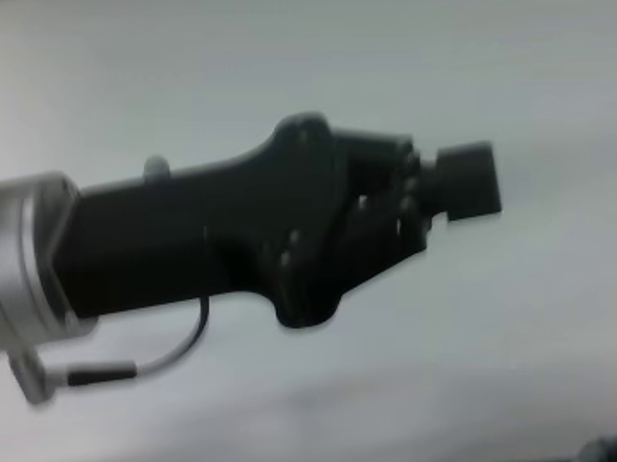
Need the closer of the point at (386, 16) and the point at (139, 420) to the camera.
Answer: point at (139, 420)
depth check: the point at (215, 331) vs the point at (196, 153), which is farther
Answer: point at (196, 153)
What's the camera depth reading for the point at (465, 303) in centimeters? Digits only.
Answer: 42.8
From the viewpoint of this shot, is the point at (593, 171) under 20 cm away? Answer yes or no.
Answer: no
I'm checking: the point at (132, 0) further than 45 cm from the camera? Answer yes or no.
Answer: yes
